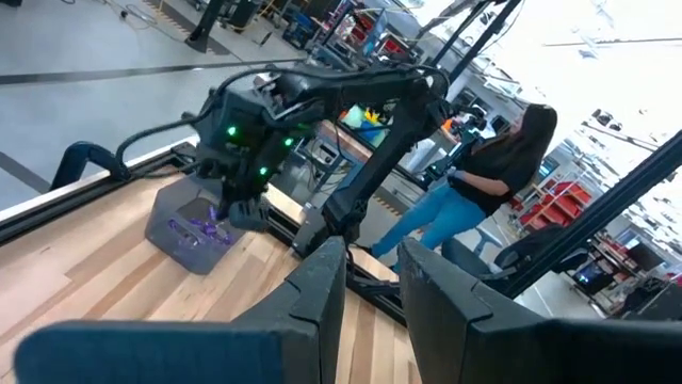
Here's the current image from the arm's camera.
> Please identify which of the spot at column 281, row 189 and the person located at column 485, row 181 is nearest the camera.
The person located at column 485, row 181 is in front.
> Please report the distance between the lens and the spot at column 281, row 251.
About 72.7 centimeters.
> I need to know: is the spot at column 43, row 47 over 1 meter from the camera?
yes
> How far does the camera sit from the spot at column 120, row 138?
Its depth is about 203.0 centimeters.
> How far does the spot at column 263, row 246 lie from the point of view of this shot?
About 70.2 centimeters from the camera.
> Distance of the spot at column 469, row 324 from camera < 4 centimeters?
no
